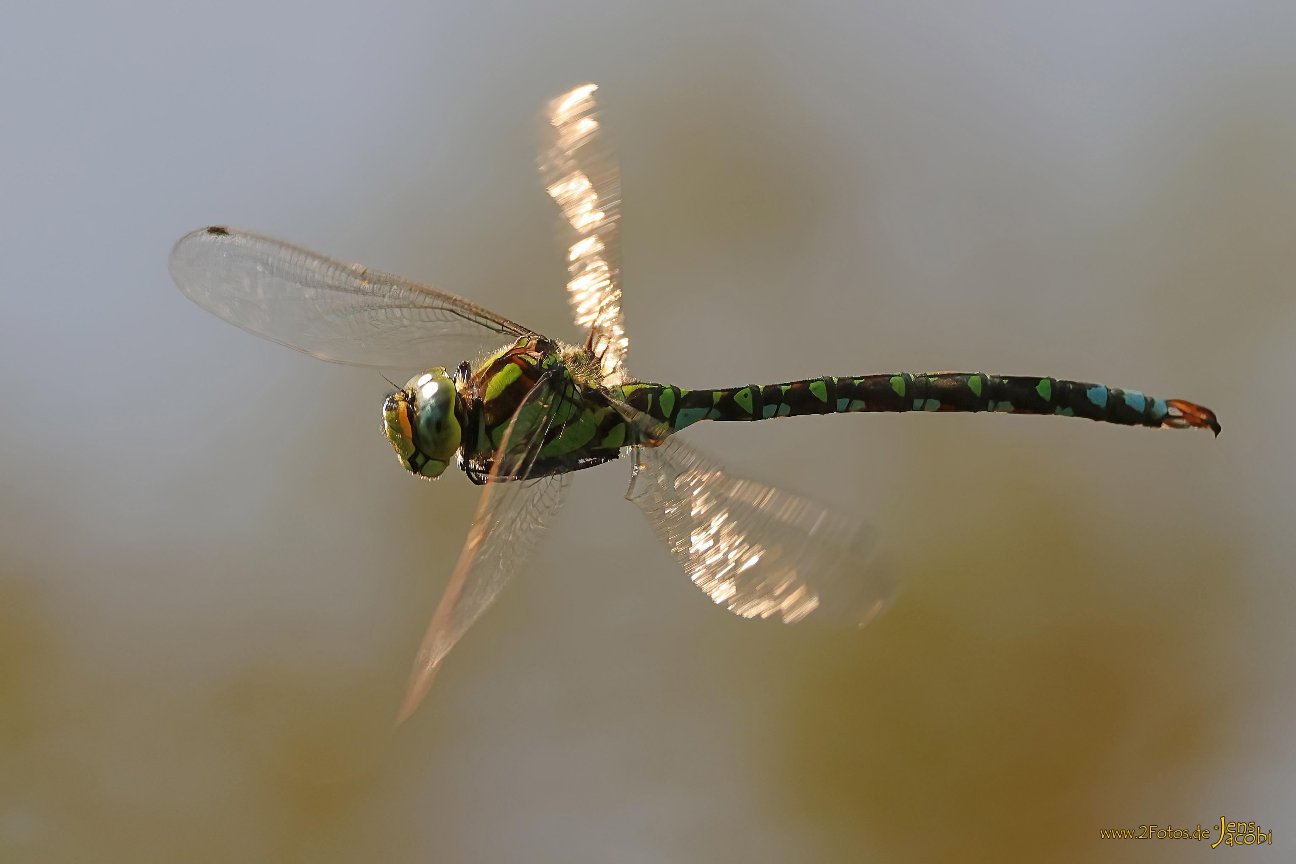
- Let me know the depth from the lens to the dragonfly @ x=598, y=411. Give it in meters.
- 0.072 m.
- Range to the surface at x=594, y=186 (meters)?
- 0.078 m.
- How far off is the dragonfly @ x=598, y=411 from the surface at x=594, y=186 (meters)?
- 0.021 m.
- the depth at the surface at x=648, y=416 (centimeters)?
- 7.4 cm.
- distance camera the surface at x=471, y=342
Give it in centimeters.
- 7.7 cm.
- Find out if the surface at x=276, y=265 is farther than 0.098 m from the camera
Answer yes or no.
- No.
